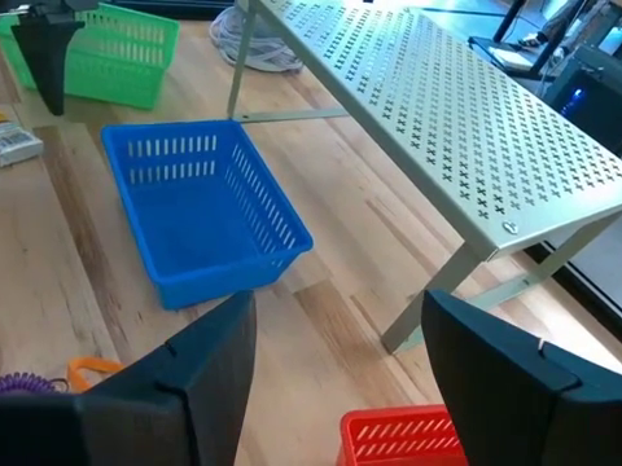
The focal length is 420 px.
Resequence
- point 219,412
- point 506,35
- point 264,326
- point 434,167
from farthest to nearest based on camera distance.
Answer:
point 506,35, point 264,326, point 434,167, point 219,412

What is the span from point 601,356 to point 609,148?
2.684 m

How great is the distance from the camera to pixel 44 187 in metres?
0.335

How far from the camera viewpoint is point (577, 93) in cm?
256.8

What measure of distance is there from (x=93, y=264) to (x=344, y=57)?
24.7cm

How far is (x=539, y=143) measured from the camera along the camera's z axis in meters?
0.330

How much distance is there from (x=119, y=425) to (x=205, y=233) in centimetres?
31.6

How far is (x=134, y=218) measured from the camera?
270mm

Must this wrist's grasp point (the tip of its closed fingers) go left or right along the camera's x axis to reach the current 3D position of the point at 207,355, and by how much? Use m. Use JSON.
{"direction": "left", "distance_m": 0.027}

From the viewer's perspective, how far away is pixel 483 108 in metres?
0.345

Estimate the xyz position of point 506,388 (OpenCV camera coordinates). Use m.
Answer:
(0.033, 0.026, 0.070)

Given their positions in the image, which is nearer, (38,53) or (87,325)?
(87,325)

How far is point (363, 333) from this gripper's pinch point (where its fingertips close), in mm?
229

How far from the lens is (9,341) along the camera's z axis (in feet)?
0.821

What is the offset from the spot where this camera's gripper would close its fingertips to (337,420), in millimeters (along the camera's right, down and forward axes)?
(8, 105, 166)

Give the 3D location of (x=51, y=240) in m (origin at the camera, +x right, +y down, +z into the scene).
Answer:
(-0.190, 0.005, 0.304)

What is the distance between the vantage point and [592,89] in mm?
2504

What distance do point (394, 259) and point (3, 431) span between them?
374mm

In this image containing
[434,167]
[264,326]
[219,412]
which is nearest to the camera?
[219,412]

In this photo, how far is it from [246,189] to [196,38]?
0.338m

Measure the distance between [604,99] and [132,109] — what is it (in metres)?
2.861

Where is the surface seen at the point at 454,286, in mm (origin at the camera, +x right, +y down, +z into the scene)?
(86, 32, 253)

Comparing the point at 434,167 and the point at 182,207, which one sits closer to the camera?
the point at 434,167

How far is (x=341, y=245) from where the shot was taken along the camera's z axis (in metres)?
0.387

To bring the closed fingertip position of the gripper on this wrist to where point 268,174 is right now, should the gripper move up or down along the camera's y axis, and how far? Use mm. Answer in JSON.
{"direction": "up", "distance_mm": 65}

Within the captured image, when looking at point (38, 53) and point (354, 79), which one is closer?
point (354, 79)

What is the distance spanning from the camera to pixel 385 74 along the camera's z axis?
33.7 centimetres
